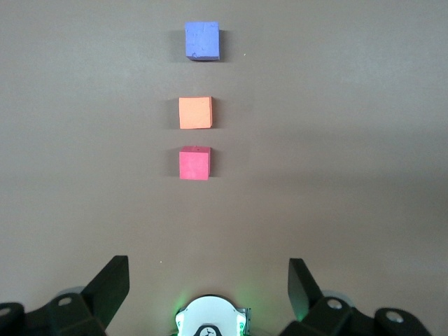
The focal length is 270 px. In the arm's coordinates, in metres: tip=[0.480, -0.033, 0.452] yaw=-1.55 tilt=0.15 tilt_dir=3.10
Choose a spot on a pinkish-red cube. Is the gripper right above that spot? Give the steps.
Pinkish-red cube: pixel (195, 163)
Spot straight below the gripper: (223, 150)
Gap right in the image ≈ -0.055 m
Gap up in the image ≈ -0.017 m
Image right, in the arm's axes = (cos(yaw), sin(yaw)) = (cos(-1.55), sin(-1.55)) = (0.021, -1.000)
Image up, in the arm's axes = (-sin(yaw), cos(yaw)) = (1.000, 0.021)
Move = gap right * image right + gap up * image up = -0.055 * (0.021, -1.000) + (-0.017) * (1.000, 0.021) = (-0.018, 0.055) m
New position = tip + move = (0.480, -0.033) + (-0.018, 0.055) = (0.462, 0.022) m
Length of the move = sqrt((-0.018)^2 + 0.055^2) = 0.058 m
Lined up (within 0.02 m)? 0.058 >= 0.02, so no
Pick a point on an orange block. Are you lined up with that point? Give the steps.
Orange block: pixel (195, 112)
Spot straight below the gripper: (223, 150)
Gap right in the image ≈ -0.050 m
Gap up in the image ≈ 0.086 m
Image right, in the arm's axes = (cos(yaw), sin(yaw)) = (cos(-1.55), sin(-1.55)) = (0.021, -1.000)
Image up, in the arm's axes = (-sin(yaw), cos(yaw)) = (1.000, 0.021)
Move = gap right * image right + gap up * image up = -0.050 * (0.021, -1.000) + 0.086 * (1.000, 0.021) = (0.085, 0.052) m
New position = tip + move = (0.480, -0.033) + (0.085, 0.052) = (0.565, 0.019) m
Length of the move = sqrt(0.085^2 + 0.052^2) = 0.100 m
Lined up (within 0.02 m)? 0.100 >= 0.02, so no
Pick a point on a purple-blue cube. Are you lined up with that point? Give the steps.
Purple-blue cube: pixel (202, 40)
Spot straight below the gripper: (223, 150)
Gap right in the image ≈ -0.033 m
Gap up in the image ≈ 0.216 m
Image right, in the arm's axes = (cos(yaw), sin(yaw)) = (cos(-1.55), sin(-1.55)) = (0.021, -1.000)
Image up, in the arm's axes = (-sin(yaw), cos(yaw)) = (1.000, 0.021)
Move = gap right * image right + gap up * image up = -0.033 * (0.021, -1.000) + 0.216 * (1.000, 0.021) = (0.215, 0.038) m
New position = tip + move = (0.480, -0.033) + (0.215, 0.038) = (0.695, 0.005) m
Length of the move = sqrt(0.215^2 + 0.038^2) = 0.218 m
Lined up (within 0.02 m)? 0.218 >= 0.02, so no
